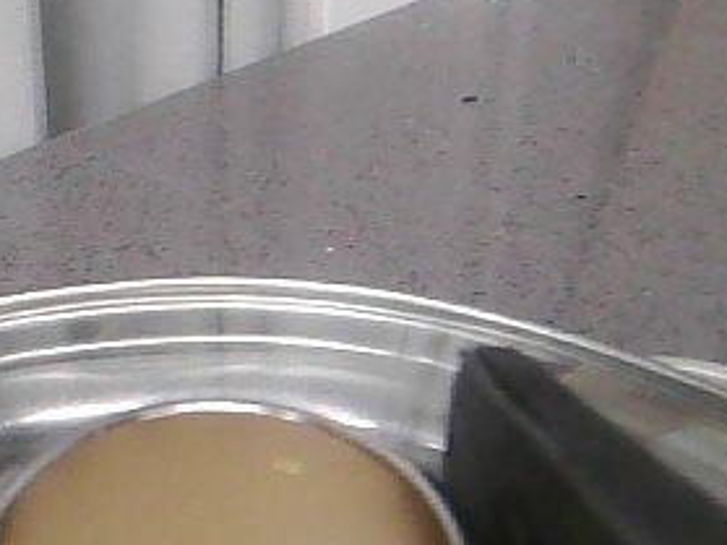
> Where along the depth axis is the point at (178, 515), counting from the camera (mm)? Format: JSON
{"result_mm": 103}
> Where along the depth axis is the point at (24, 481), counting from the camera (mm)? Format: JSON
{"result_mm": 106}
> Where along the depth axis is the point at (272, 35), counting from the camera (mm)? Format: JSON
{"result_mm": 707}
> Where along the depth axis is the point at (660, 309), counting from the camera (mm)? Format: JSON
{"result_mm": 499}
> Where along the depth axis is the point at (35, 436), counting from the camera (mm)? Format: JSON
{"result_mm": 222}
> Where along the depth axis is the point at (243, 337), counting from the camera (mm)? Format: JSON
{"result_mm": 237}
